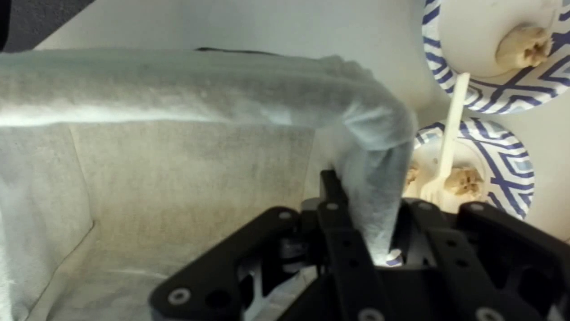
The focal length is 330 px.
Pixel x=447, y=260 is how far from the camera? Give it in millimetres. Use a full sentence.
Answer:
Relative to the camera, pixel x=447, y=260 sits at a depth of 90mm.
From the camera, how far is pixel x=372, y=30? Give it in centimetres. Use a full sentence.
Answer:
The depth of pixel x=372, y=30 is 25.5cm.
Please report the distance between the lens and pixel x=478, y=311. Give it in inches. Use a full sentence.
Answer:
Measured from the camera, pixel x=478, y=311 is 2.8in away.
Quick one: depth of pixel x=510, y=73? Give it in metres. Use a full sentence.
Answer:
In camera coordinates, pixel x=510, y=73 has a depth of 0.273m.
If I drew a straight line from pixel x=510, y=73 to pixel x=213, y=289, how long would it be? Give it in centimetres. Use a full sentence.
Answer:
The Euclidean distance from pixel x=510, y=73 to pixel x=213, y=289 measures 29.7cm.
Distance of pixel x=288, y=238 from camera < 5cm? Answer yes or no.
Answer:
No.
